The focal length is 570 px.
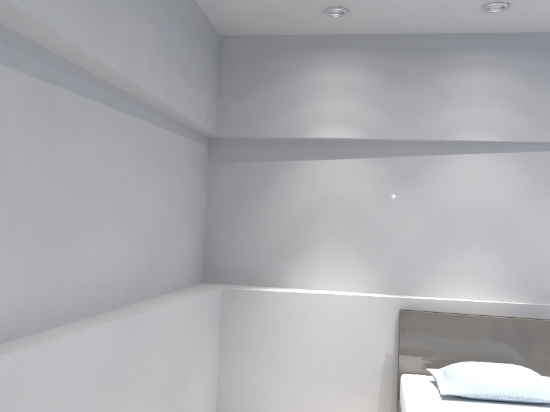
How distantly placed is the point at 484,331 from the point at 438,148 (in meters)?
1.28

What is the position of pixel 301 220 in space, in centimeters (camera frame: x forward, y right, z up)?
(415, 19, -11)

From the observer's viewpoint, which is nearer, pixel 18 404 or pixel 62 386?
pixel 18 404

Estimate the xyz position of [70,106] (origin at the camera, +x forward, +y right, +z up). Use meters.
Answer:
(2.35, -0.85, 0.42)

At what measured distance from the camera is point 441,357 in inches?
146

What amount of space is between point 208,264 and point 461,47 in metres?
2.39

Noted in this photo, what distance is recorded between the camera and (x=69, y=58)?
2.30 m

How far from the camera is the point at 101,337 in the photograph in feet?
7.88

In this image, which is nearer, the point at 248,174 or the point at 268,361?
the point at 268,361

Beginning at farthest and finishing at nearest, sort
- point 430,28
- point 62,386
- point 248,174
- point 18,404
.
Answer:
point 248,174
point 430,28
point 62,386
point 18,404

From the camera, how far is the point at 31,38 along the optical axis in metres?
2.06

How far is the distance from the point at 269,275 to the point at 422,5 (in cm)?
211

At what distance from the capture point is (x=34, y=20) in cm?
186

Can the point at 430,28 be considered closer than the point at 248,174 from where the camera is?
Yes

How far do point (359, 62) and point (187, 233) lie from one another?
1721 millimetres

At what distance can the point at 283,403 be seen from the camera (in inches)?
153

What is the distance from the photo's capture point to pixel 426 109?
3962 mm

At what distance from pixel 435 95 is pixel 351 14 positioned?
833 millimetres

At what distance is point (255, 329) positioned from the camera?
154 inches

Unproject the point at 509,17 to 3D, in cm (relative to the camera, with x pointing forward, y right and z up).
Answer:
(363, 150, 121)

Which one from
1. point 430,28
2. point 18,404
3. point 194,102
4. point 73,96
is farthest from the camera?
point 430,28

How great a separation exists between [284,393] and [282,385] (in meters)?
0.06

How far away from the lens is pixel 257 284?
4187mm
